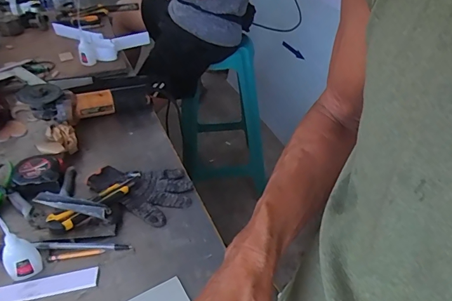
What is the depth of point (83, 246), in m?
0.616
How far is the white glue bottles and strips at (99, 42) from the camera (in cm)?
124.5
